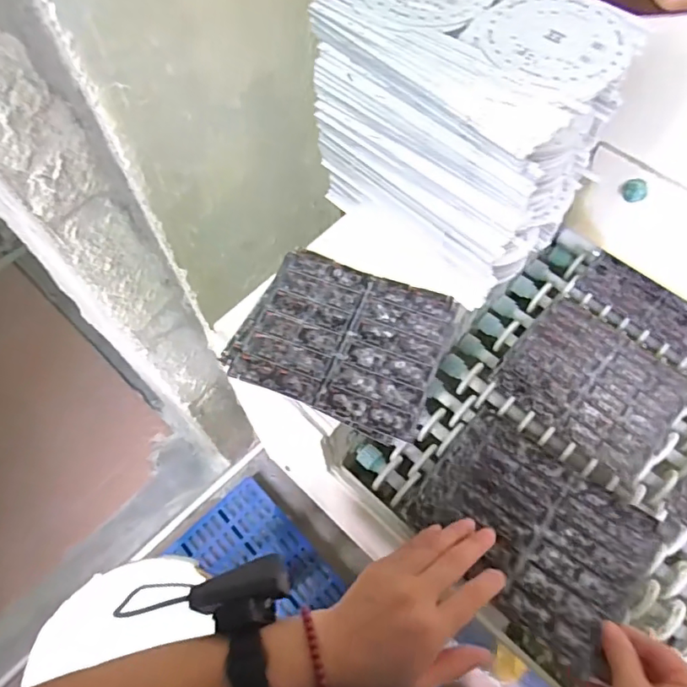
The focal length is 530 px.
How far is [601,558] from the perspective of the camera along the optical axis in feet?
1.499

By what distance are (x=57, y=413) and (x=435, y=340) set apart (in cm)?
174.4

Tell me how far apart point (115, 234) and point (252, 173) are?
21.6 cm

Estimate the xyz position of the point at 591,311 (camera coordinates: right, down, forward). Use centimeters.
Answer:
(29.0, -3.8, 61.6)

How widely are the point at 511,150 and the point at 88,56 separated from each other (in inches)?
15.88

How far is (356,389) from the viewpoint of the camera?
45.1cm

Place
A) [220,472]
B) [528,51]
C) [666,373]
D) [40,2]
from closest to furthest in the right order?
[528,51], [40,2], [666,373], [220,472]

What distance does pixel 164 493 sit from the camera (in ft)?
4.985

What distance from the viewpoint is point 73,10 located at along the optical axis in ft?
1.474

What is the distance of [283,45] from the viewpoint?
2.093 ft

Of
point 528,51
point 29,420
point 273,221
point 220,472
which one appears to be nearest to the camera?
point 528,51

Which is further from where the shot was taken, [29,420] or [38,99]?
[29,420]

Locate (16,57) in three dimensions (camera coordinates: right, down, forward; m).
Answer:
(-0.280, -0.245, 0.451)

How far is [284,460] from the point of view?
76.1 cm

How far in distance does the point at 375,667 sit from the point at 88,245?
1.814 feet

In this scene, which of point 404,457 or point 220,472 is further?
point 220,472

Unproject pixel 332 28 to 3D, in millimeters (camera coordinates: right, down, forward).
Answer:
(-8, -225, 376)

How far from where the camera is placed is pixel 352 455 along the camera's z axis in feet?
1.775

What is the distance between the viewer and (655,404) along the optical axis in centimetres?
54.5

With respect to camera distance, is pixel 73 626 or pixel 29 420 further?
pixel 29 420

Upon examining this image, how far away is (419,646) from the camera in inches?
14.32

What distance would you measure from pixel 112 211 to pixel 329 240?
286mm

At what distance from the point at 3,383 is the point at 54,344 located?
0.216 meters
